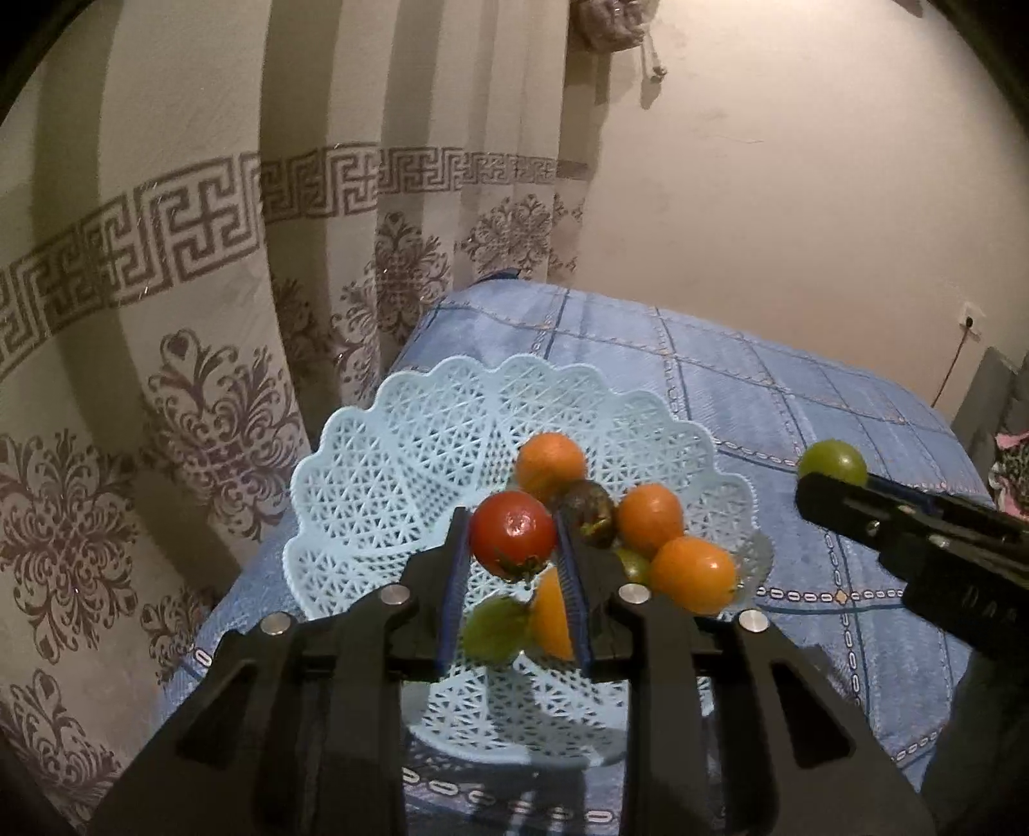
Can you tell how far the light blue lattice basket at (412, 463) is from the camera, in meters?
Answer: It's 0.212 m away.
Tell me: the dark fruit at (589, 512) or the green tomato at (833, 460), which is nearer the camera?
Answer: The green tomato is closer.
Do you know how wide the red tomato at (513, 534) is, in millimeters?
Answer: Looks like 26 mm.
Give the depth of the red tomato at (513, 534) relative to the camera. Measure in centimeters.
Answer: 10.6 cm or so.
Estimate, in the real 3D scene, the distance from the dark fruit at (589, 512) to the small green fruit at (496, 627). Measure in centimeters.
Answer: Close to 7.2 cm.
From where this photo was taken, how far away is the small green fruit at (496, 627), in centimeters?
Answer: Around 14.1 cm.
